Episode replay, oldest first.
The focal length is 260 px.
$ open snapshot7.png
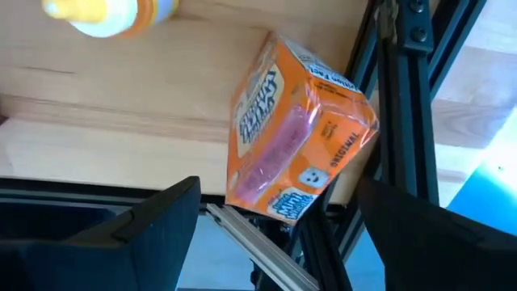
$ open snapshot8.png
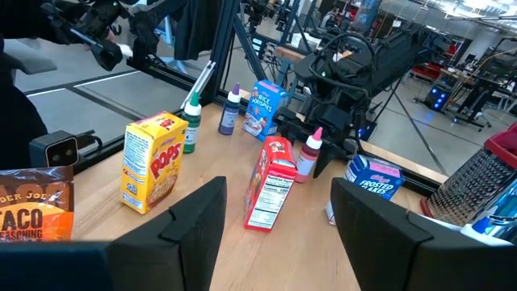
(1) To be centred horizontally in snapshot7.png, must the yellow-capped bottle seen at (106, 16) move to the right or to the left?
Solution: right
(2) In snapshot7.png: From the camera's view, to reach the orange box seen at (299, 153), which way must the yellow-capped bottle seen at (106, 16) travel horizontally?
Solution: right
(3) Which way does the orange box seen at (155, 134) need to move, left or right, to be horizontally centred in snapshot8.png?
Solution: right
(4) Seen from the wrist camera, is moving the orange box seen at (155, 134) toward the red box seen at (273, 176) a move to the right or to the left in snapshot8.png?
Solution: right
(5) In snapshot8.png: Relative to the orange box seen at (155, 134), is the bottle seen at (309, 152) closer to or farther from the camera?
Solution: farther
